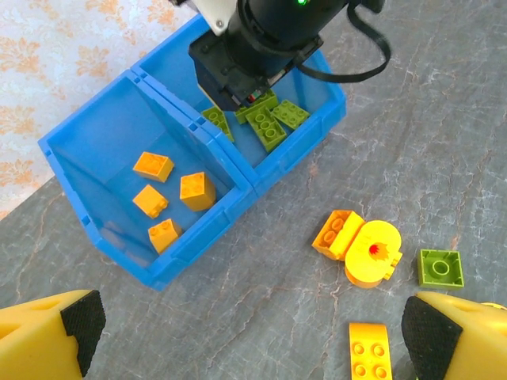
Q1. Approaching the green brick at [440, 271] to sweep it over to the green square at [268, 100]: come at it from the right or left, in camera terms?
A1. Right

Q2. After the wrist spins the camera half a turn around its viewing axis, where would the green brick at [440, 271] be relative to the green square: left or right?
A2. Left

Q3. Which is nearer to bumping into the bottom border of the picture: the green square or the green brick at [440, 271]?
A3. The green brick

